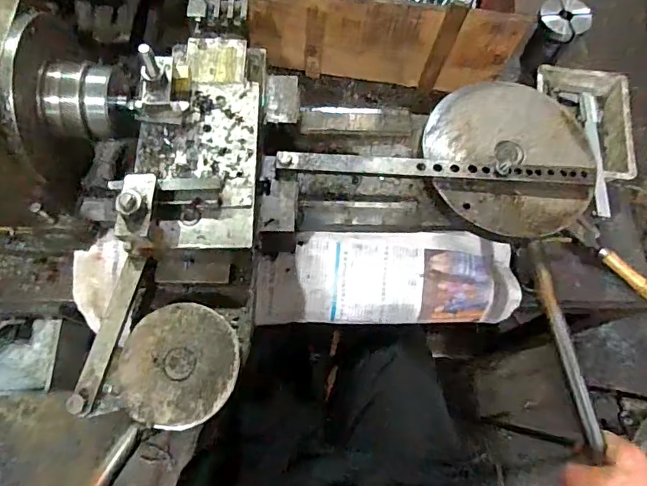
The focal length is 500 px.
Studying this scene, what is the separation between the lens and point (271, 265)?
0.600 m

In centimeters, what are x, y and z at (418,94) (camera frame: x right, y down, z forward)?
(14.0, -22.0, 71.4)

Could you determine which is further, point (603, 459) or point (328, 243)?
point (328, 243)

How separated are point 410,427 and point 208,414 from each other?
10.91 inches

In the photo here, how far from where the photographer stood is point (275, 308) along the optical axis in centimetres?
61.9

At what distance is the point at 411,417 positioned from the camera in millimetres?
603

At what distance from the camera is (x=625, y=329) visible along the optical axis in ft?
4.702

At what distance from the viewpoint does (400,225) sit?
1.790ft

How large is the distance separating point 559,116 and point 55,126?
526 mm

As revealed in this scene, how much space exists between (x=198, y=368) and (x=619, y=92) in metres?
0.674

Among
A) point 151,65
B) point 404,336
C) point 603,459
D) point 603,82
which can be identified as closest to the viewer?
point 151,65

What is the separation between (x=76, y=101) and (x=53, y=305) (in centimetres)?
32.1

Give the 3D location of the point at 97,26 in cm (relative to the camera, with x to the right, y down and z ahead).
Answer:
(-31.0, -29.7, 64.9)

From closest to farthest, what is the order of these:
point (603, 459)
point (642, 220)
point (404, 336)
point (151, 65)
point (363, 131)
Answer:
1. point (151, 65)
2. point (603, 459)
3. point (363, 131)
4. point (404, 336)
5. point (642, 220)

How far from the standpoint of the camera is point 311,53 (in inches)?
27.11

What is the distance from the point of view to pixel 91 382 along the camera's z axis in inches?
16.14

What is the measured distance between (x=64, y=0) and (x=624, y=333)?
154.5cm

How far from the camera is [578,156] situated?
1.777 ft

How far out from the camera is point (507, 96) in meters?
0.563

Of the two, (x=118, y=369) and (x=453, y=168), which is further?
(x=453, y=168)

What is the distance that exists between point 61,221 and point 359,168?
0.310 metres

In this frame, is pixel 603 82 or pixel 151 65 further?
pixel 603 82

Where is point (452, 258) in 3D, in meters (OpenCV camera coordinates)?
(0.156, 0.017, 0.610)
